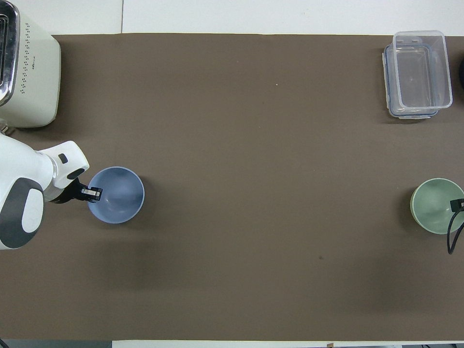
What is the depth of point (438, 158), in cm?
85.6
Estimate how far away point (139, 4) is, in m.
0.913
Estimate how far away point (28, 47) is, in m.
0.751
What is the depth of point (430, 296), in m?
0.818
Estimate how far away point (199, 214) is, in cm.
84.7
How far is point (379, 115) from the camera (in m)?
0.877
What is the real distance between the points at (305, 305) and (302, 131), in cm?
44.1
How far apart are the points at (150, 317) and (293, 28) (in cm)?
84.1
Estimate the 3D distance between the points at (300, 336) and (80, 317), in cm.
54.2
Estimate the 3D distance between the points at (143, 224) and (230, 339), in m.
0.357
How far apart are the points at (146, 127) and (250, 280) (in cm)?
48.0
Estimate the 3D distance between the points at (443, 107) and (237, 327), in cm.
77.4
